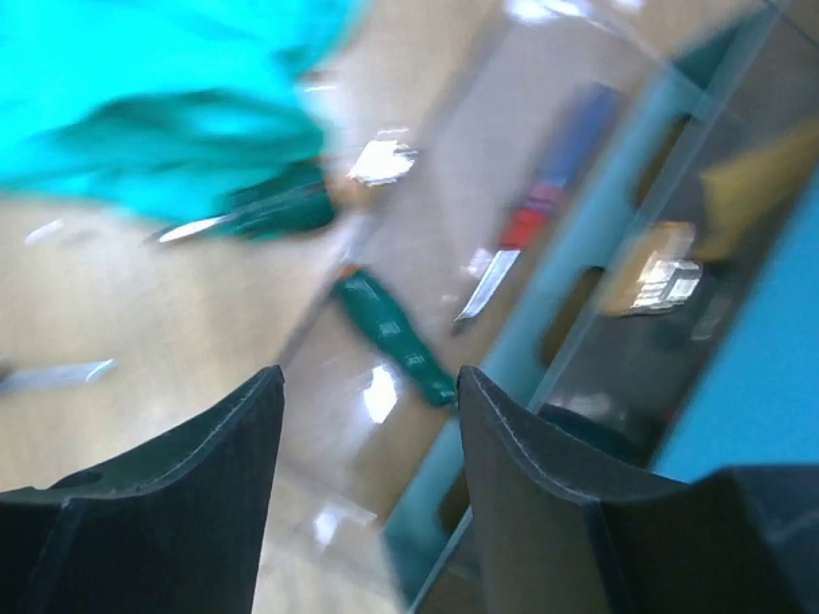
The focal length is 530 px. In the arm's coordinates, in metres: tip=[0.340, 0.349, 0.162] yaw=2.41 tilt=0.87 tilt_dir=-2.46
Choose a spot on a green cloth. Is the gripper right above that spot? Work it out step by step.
Green cloth: at (150, 98)
Going straight down, the gripper lands at: (332, 342)
Offset right in the image ≈ -0.079 m
Offset up in the image ≈ 0.109 m
Image right, in the arm's axes = (cos(yaw), sin(yaw)) = (cos(2.41), sin(2.41)) = (-0.744, 0.668)
Image up, in the arm's axes = (-sin(yaw), cos(yaw)) = (-0.668, -0.744)
Move = offset right * image right + offset up * image up = -0.079 * (-0.744, 0.668) + 0.109 * (-0.668, -0.744) = (-0.014, -0.134) m
New position = tip + move = (0.340, 0.349) + (-0.014, -0.134) = (0.326, 0.215) m
Length of the move = sqrt((-0.014)^2 + (-0.134)^2) = 0.135 m
Lined up (within 0.02 m)? 0.135 >= 0.02, so no
